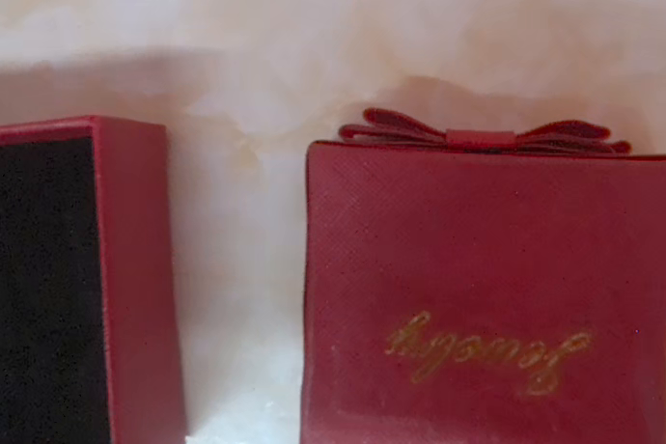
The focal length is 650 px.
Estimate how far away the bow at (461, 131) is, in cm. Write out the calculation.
True size ≈ 7.1 cm
Edge pixels: (347, 125), (626, 142)
Size in pixels = √((626 - 347)² + (142 - 125)²) = 280 px
Depth = focal length · true size / size in pixels = 650 · 7.1 / 280 = 16.5 cm
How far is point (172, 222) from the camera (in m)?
0.177
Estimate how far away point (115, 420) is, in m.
0.145
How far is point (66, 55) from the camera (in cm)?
18.1
